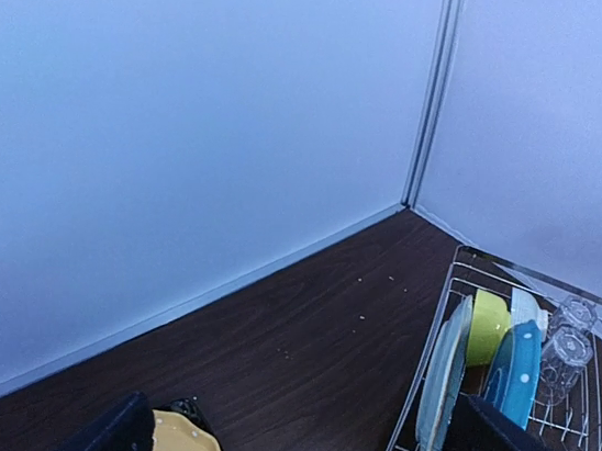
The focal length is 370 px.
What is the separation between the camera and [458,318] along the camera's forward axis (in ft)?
1.04

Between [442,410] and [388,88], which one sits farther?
[388,88]

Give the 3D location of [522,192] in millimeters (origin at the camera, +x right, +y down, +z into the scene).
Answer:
(445, -67, 651)

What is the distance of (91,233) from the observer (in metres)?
0.41

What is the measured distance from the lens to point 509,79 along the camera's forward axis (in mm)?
599

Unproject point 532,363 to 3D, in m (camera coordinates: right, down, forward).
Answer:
(0.205, 0.122, 0.267)

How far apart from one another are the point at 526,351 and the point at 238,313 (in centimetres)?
40.7

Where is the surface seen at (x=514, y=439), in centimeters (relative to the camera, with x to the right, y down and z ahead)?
(4.8, 4.8, 6.4)

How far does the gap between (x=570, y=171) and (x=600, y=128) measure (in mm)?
102

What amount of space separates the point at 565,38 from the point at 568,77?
7.1cm

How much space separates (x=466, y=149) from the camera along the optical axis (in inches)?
28.59

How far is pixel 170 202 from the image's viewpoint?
470 millimetres

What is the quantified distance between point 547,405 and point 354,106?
1.862 feet

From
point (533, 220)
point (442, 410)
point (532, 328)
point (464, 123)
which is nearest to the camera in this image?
point (442, 410)

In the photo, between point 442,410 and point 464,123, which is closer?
point 442,410

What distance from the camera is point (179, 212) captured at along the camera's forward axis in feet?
1.60

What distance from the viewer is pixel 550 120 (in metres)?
0.56

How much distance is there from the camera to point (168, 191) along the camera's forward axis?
46.1cm

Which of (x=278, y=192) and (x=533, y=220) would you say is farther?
(x=533, y=220)

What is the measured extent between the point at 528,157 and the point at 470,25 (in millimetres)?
289

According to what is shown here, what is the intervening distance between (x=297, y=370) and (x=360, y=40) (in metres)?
0.52

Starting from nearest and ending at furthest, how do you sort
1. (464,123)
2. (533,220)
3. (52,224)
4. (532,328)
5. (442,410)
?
(442,410), (532,328), (52,224), (533,220), (464,123)

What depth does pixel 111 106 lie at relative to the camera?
0.36 metres
